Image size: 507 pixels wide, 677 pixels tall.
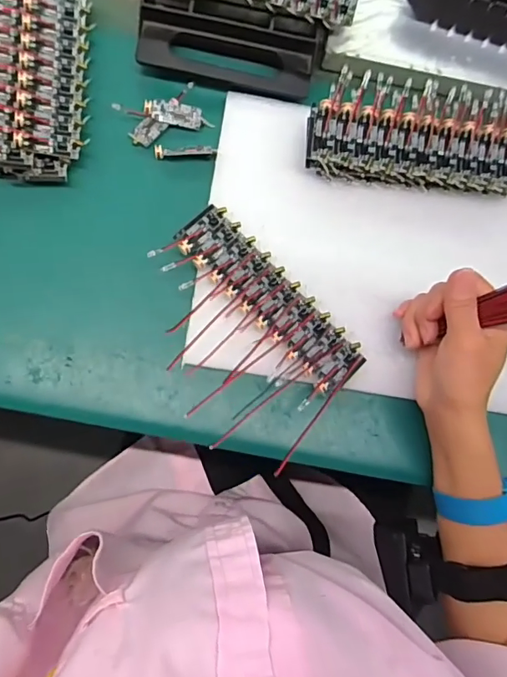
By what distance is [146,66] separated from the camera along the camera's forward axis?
0.39m

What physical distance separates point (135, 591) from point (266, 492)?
33.1 centimetres

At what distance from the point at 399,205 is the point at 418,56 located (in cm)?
12.8

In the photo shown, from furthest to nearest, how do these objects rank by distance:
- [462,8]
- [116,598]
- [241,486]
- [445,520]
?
[241,486] > [462,8] > [445,520] > [116,598]

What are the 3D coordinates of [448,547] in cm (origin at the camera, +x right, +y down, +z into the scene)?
(13.9, 14.9, 34.6)

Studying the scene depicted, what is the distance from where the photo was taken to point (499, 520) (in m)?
0.33

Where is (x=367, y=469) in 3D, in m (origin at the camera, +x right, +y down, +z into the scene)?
(0.086, 0.099, 0.368)

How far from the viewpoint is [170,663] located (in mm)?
209

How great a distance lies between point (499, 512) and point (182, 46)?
416 millimetres

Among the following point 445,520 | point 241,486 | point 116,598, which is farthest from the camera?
point 241,486

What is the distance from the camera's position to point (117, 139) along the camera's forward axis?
37.5 centimetres

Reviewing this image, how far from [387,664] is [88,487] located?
14.67 inches

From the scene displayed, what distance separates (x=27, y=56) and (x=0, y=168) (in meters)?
0.09

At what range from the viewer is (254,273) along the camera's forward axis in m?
0.36

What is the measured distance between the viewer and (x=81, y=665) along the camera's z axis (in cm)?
21.7

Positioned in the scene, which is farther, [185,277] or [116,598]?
[185,277]

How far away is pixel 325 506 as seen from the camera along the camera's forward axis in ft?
1.82

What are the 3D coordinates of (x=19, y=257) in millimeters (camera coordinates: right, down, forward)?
(-174, -60, 359)

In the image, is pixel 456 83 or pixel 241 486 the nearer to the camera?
pixel 456 83

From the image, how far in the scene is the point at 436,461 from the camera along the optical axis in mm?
349

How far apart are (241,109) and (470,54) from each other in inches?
7.67

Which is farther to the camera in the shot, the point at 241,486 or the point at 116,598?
the point at 241,486

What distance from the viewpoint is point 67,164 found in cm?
36.0
